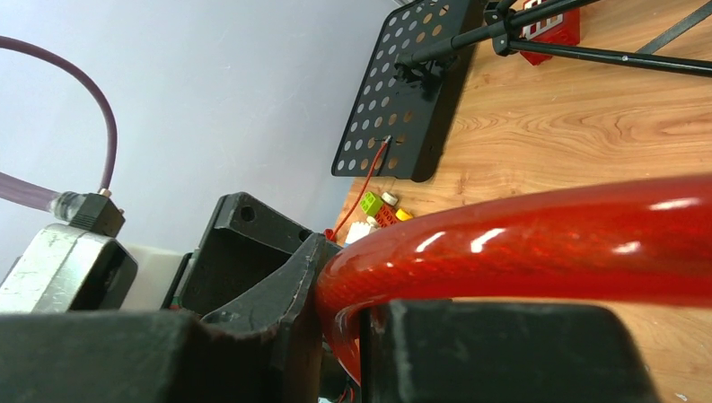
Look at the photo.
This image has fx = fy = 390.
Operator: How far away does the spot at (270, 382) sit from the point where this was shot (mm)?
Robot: 61
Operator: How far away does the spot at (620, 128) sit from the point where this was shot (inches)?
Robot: 15.4
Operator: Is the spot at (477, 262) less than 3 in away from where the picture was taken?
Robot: yes
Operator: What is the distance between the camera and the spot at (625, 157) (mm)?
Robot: 376
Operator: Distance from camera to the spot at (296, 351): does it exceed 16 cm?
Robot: no
